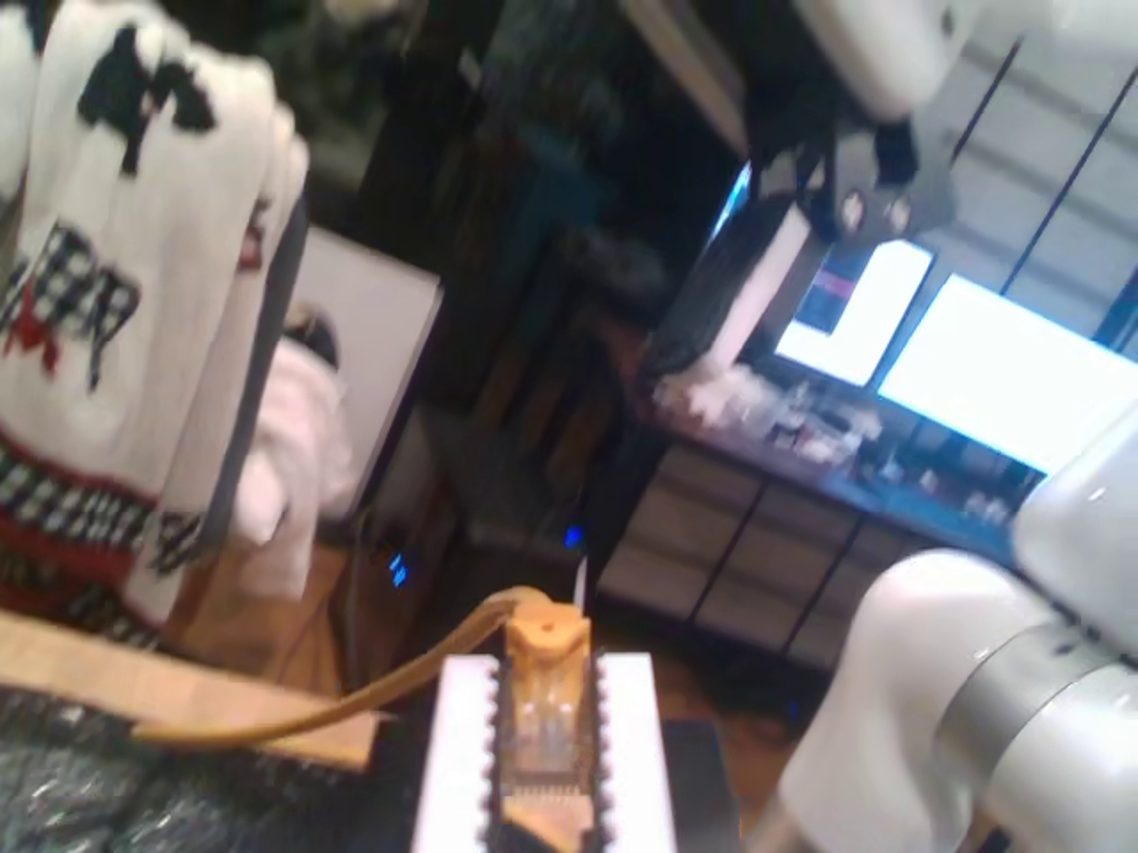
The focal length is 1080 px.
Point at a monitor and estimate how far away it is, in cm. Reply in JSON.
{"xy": [993, 372], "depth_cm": 229.7}
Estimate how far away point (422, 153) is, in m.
2.275
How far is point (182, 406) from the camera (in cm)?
112.3
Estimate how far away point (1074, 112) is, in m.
2.332
